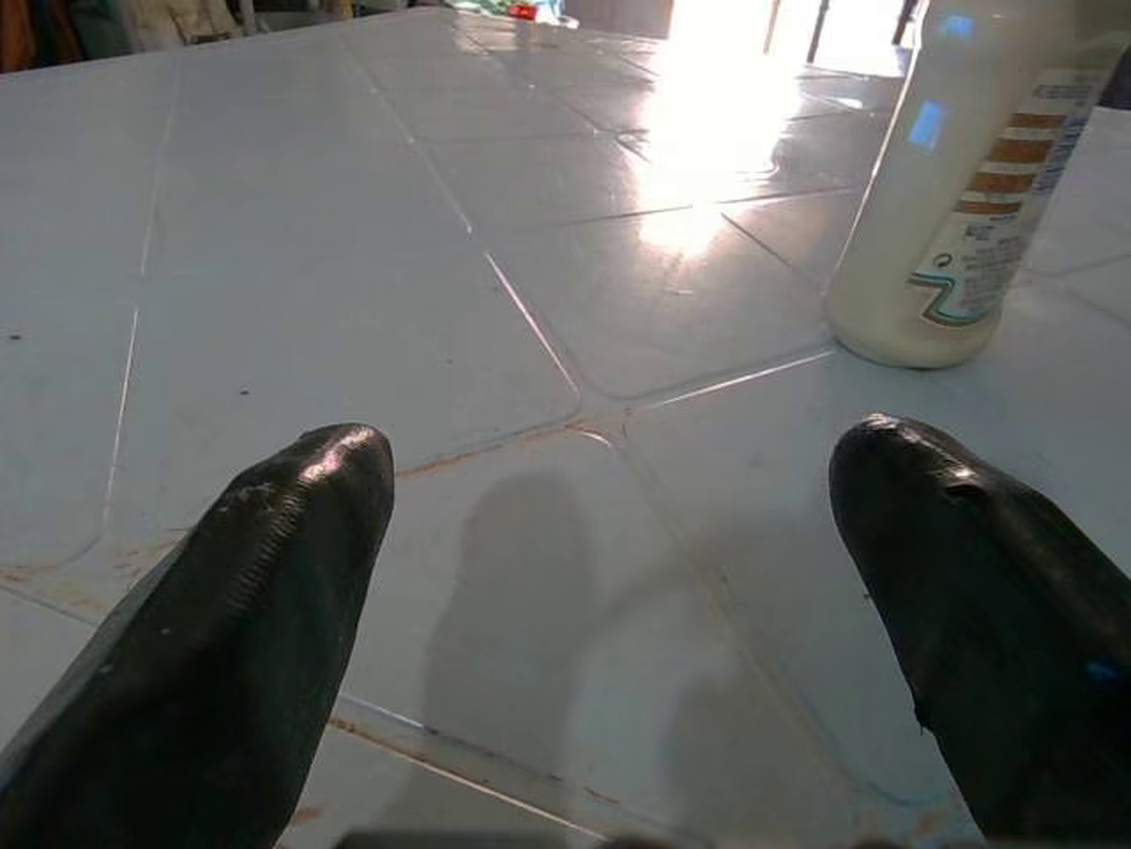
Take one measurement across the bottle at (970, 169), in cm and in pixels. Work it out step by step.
Actual size ≈ 4.6 cm
Edge pixels: (885, 139), (1050, 198)
Size in the image = √((1050 - 885)² + (198 - 139)²) = 175 px
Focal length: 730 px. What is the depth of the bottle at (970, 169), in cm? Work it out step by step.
Depth = focal length · actual size / size in the image = 730 · 4.6 / 175 = 19.2 cm
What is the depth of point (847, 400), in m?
0.21
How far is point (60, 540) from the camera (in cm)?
14.6
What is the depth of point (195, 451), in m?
0.17
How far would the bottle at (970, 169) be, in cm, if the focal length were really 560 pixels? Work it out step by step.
Depth = focal length · actual size / size in the image = 560 · 4.6 / 175 = 14.7 cm
